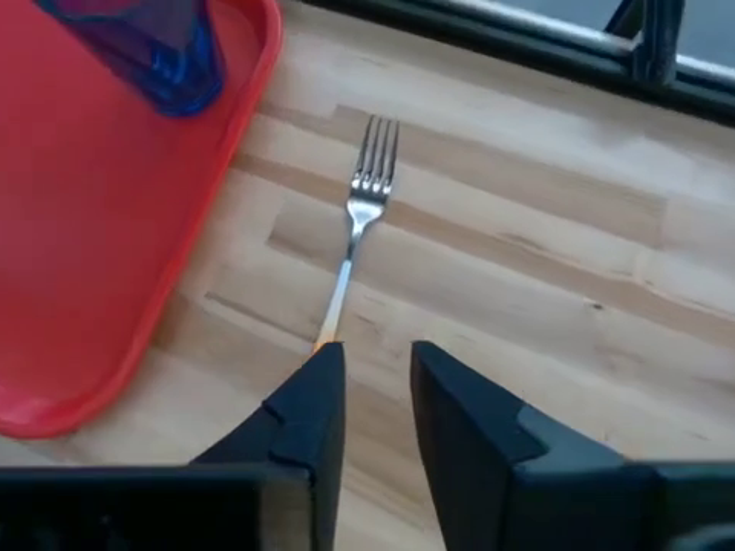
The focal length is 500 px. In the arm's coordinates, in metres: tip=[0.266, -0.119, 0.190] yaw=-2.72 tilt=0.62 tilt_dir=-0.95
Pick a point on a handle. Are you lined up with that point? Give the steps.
Handle: at (329, 325)
Spot straight below the gripper: (399, 388)
Offset right in the image ≈ -0.042 m
Offset up in the image ≈ 0.040 m
Image right, in the arm's axes = (cos(yaw), sin(yaw)) = (cos(-2.72), sin(-2.72)) = (-0.912, -0.409)
Image up, in the arm's axes = (-sin(yaw), cos(yaw)) = (0.409, -0.912)
Move = offset right × image right + offset up × image up = -0.042 × (-0.912, -0.409) + 0.040 × (0.409, -0.912) = (0.055, -0.019) m
Goal = tip + move = (0.266, -0.119) + (0.055, -0.019) = (0.321, -0.138) m
Distance to move = √(0.055² + (-0.019)²) = 0.058 m
Lined up (within 0.02 m)? 0.058 ≥ 0.02, so no
